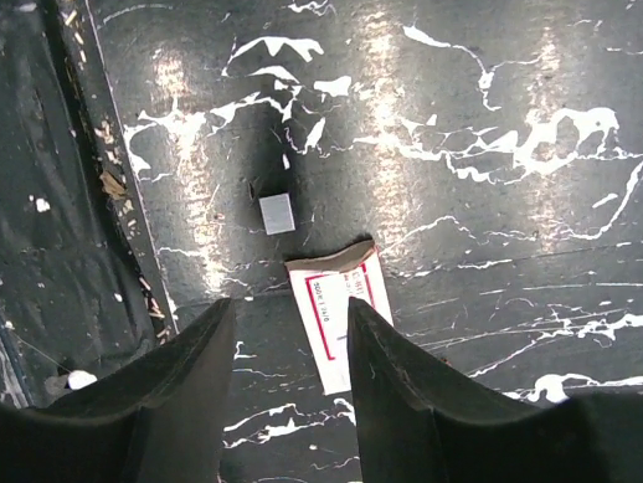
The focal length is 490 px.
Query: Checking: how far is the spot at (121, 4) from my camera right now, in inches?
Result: roughly 7 in
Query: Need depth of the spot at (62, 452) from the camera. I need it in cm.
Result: roughly 5 cm
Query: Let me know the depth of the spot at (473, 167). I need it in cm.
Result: roughly 21 cm
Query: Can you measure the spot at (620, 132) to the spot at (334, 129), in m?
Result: roughly 0.12 m
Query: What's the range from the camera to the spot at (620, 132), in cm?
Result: roughly 21 cm
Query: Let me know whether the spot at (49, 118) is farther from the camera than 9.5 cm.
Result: yes
